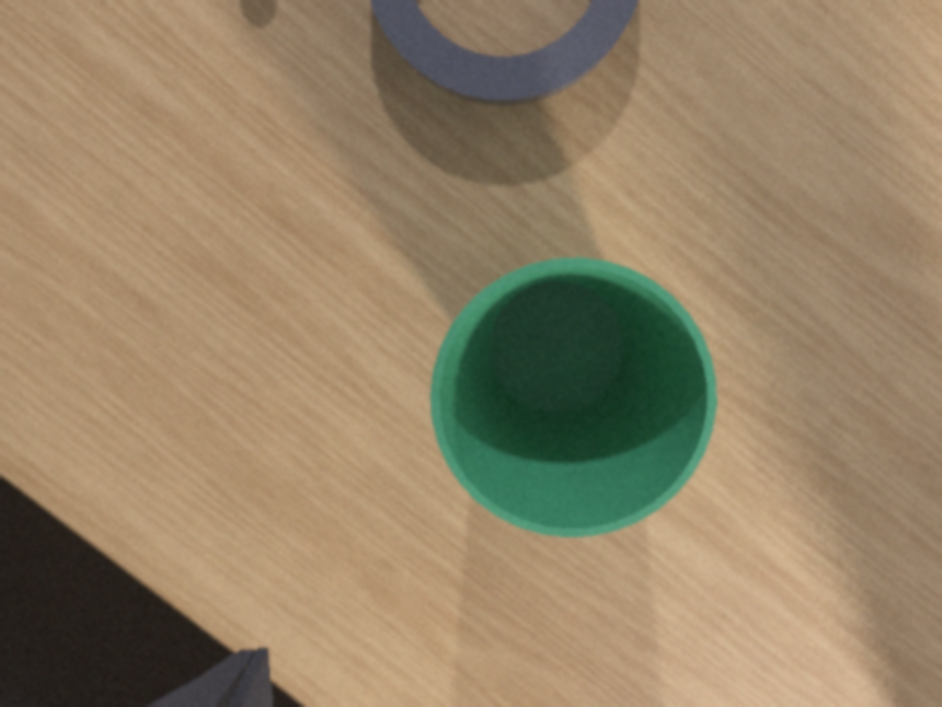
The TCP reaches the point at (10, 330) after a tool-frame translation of 234 millimetres left, 6 millimetres up and 276 millimetres forward.
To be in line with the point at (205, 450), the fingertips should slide 149 millimetres left.
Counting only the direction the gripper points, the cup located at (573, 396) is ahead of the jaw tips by 267 millimetres.
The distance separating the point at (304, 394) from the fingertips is 293 millimetres.
